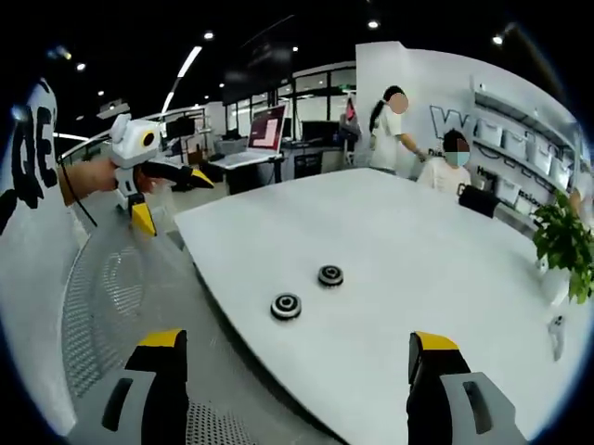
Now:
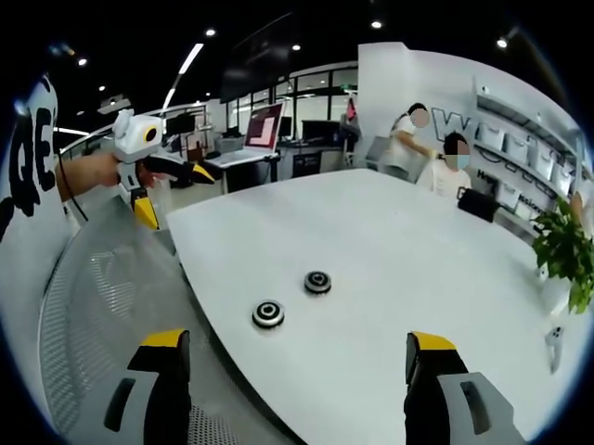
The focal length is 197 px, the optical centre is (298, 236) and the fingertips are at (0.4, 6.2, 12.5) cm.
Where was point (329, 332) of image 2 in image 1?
[344, 323]
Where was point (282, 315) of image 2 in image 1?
[299, 307]
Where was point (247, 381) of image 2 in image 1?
[269, 374]
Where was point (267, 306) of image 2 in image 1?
[286, 298]
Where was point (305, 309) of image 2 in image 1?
[320, 301]
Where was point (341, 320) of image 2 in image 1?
[354, 311]
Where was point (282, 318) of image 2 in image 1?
[299, 310]
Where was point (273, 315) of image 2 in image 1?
[291, 307]
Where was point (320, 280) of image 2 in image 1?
[333, 273]
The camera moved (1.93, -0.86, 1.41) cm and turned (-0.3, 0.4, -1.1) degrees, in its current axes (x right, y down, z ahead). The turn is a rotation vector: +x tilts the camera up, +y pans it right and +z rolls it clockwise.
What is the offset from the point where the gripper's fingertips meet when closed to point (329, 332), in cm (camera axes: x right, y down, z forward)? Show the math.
Match in image 1: (344, 323)
Lens distortion: too large to triangulate
Estimated depth ≈ 24.2 cm
Right of the camera ≈ 4.3 cm
Down from the camera ≈ 13.0 cm
Offset = (right, down, depth) − fingertips = (4.3, 13.0, 24.2) − (0.4, 6.2, 12.5) = (3.9, 6.8, 11.7) cm
Is that point where the fingertips would close? no
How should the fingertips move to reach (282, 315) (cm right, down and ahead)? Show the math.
Match in image 1: (299, 307)
Lens distortion: too large to triangulate
Estimated depth ≈ 24.4 cm
Right of the camera ≈ -2.1 cm
Down from the camera ≈ 10.4 cm
Offset = (right, down, depth) − fingertips = (-2.1, 10.4, 24.4) − (0.4, 6.2, 12.5) = (-2.5, 4.2, 11.9) cm
Is that point where the fingertips would close? no
